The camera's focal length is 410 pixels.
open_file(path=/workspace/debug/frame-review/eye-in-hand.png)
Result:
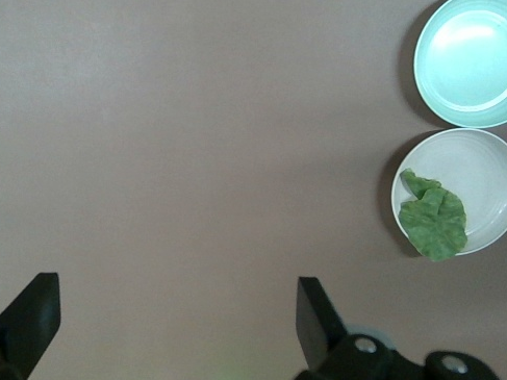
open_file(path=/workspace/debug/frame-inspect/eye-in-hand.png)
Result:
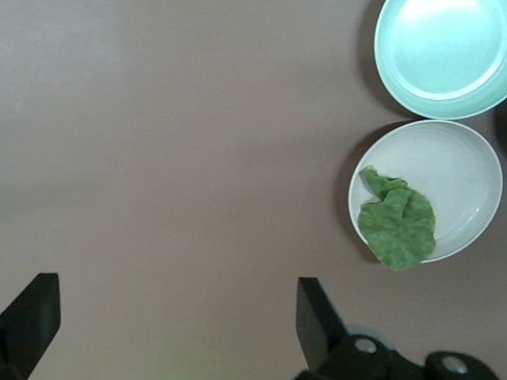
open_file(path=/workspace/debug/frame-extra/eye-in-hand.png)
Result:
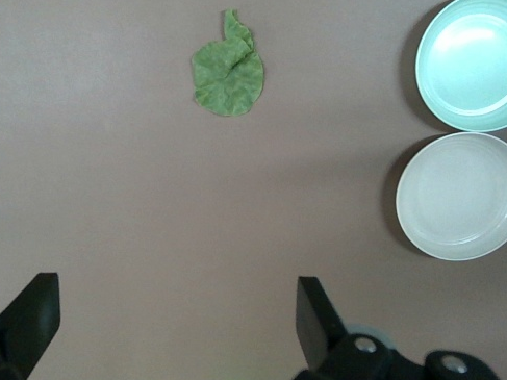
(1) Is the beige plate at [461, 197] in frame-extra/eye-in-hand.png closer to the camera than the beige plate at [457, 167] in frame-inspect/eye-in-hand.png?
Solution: no
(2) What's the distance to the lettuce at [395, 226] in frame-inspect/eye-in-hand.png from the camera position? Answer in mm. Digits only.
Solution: 537
